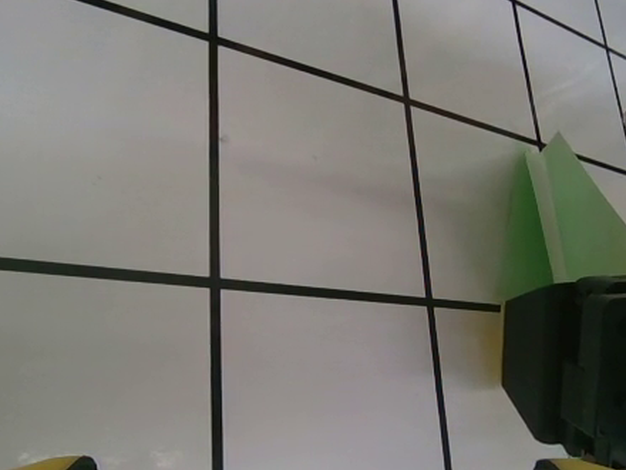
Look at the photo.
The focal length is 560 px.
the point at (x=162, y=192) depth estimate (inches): 8
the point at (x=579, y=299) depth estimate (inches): 7
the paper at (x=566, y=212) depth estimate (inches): 12
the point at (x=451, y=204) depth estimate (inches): 11
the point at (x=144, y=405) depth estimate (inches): 7
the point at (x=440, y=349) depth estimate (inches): 9
